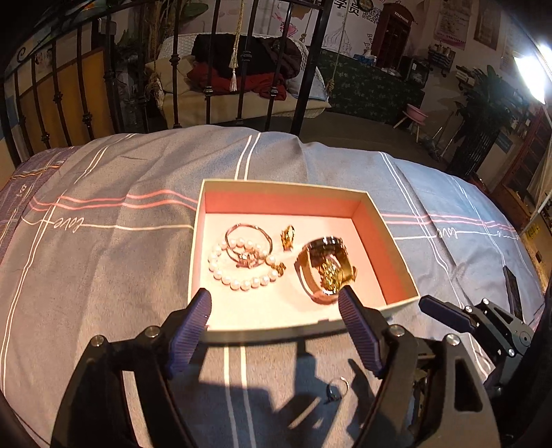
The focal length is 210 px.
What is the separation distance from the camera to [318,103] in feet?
3.724

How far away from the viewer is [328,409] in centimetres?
12.4

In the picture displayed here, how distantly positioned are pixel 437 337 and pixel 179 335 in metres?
0.261

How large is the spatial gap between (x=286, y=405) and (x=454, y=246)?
0.359m

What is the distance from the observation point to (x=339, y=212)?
0.270m

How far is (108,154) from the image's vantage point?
26.9 centimetres

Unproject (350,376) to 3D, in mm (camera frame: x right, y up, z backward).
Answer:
(65, -125, -146)

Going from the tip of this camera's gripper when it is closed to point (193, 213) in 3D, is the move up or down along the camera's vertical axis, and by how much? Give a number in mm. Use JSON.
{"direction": "up", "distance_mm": 57}

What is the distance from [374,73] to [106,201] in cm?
272.6

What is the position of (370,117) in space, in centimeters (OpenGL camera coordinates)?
(120.4, 146.9, -219.1)

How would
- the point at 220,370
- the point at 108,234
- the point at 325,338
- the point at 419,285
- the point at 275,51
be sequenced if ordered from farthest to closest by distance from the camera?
the point at 275,51 → the point at 419,285 → the point at 108,234 → the point at 325,338 → the point at 220,370

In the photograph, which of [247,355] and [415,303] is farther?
[415,303]

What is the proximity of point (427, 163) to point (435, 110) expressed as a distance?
3.644 ft

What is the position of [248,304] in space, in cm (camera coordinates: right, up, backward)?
(-2.4, -6.3, -18.1)

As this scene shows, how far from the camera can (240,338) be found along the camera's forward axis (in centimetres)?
14.2

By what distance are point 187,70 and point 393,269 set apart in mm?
1456

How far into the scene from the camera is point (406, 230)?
284 millimetres

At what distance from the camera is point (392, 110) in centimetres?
213.3

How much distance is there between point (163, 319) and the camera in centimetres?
14.8

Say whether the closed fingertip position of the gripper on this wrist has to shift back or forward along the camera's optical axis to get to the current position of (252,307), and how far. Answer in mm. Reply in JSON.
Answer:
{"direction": "forward", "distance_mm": 49}

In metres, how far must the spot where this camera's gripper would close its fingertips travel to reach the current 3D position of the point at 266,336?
0.045

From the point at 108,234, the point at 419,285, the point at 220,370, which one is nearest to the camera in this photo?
the point at 220,370

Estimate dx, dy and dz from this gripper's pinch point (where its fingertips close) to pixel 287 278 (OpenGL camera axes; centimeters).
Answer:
(1.2, -1.0, -7.5)

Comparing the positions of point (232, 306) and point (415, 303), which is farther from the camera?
point (415, 303)

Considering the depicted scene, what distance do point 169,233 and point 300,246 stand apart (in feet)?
0.465

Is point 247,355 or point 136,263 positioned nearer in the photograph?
point 247,355

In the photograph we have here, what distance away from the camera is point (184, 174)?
0.241 m
